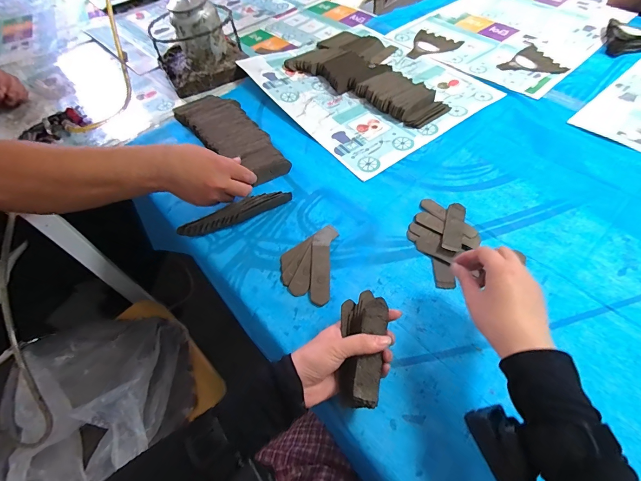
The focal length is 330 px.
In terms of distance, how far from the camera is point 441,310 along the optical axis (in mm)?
418

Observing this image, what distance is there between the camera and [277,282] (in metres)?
0.46

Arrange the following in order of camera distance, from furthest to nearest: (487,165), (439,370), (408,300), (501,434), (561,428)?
(487,165), (408,300), (439,370), (501,434), (561,428)

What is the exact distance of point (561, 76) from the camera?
0.67 m

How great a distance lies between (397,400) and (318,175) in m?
0.37

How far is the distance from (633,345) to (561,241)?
146mm

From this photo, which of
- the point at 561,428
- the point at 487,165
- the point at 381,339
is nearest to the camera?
the point at 561,428

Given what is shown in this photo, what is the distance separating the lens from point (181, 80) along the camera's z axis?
0.72 meters

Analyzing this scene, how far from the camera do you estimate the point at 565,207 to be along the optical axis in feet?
1.59

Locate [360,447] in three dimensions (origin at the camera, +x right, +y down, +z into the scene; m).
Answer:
(0.042, 0.217, 0.342)

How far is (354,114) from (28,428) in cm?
87.9

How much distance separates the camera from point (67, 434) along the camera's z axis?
1.928 feet

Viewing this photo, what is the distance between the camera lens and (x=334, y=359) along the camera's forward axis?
0.33 m

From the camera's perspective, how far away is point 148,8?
1.01 m

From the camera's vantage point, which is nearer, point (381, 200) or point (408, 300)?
point (408, 300)

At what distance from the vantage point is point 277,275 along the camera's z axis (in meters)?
0.47

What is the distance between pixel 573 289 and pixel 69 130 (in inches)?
36.00

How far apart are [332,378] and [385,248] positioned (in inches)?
8.01

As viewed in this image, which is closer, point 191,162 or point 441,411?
point 441,411

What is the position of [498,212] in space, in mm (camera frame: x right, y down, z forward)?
(272, -43, 496)

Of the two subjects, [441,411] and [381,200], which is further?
[381,200]

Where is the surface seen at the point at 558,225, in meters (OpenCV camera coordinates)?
(0.345, -0.022, 0.469)

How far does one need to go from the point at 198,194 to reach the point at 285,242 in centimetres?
14.6
